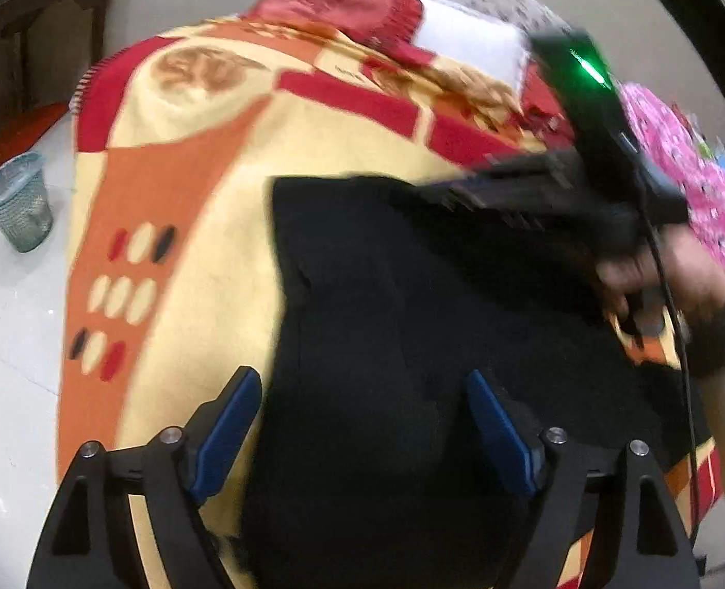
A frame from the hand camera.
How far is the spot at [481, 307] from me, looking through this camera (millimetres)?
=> 165 millimetres
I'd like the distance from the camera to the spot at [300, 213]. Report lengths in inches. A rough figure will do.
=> 7 inches
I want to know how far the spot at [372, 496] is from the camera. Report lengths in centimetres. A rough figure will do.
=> 10 centimetres
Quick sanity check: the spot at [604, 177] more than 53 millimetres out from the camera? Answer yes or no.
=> Yes
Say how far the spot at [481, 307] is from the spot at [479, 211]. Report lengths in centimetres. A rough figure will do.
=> 5 centimetres
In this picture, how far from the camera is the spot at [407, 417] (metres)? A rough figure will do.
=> 0.12 metres
